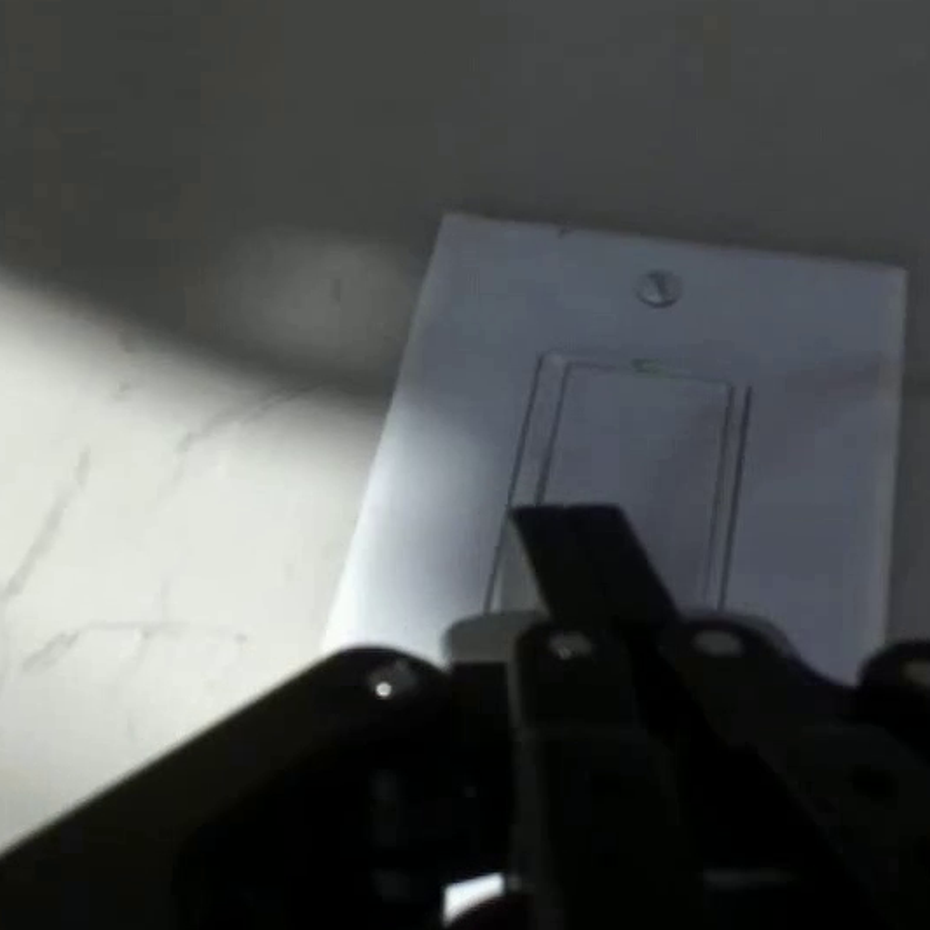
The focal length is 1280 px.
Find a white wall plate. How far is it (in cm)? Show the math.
Position in the image: (819, 458)
Opposite edges: (383, 432), (896, 466)
Apparent size = sqrt((896 - 383)**2 + (466 - 432)**2) = 514 px
Real size ~ 8.1 cm
Depth = focal length * real size / apparent size = 1280 * 8.1 / 514 = 20.2 cm
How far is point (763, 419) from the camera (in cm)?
20.6
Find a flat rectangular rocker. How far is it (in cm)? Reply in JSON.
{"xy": [641, 435], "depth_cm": 20.7}
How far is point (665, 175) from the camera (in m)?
0.234
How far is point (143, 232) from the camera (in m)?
0.243
